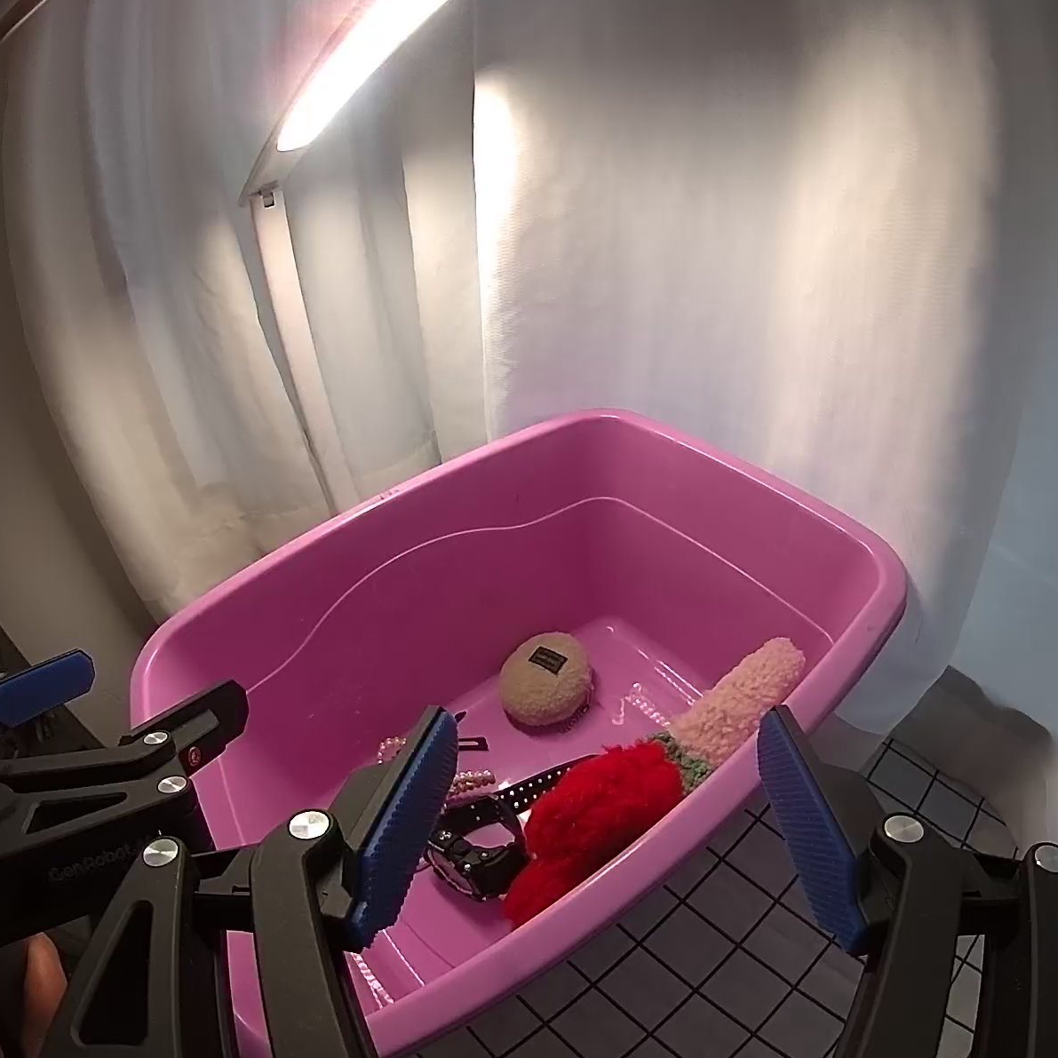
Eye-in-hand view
Suppose a sheet of paper hides the photo's left half. Would most of the white grid-pattern cloth @ (739, 1006) be hidden? No.
In 'the beige round puff is ___ the camera than the red flower @ (606, 815)', which phrase, closer to or farther from, would make the sentence right? Farther from.
Suppose the white grid-pattern cloth @ (739, 1006) and a cup placed at the exact middle of the image trade positions. Which way does the white grid-pattern cloth @ (739, 1006) travel, right or left? Left.
A graduated filter darkens the photo progressively toward its top edge. Which of the beige round puff or the black watch gets darkened more? The beige round puff.
